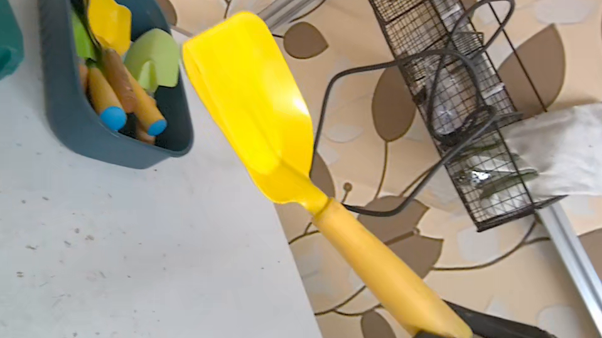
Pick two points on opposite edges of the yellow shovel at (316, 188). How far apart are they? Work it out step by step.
Physical size ≈ 18.2 cm
Endpoints: (210, 29), (414, 333)
Size in pixels = sqrt((414 - 210)^2 + (333 - 29)^2) = 366 px
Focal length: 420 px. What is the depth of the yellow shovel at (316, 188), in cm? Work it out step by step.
Depth = focal length * physical size / size in pixels = 420 * 18.2 / 366 = 20.9 cm
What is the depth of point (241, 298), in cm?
58.1
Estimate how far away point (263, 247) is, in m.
0.686
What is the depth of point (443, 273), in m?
0.710
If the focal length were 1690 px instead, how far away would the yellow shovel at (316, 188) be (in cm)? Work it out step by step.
Depth = focal length * physical size / size in pixels = 1690 * 18.2 / 366 = 84.0 cm
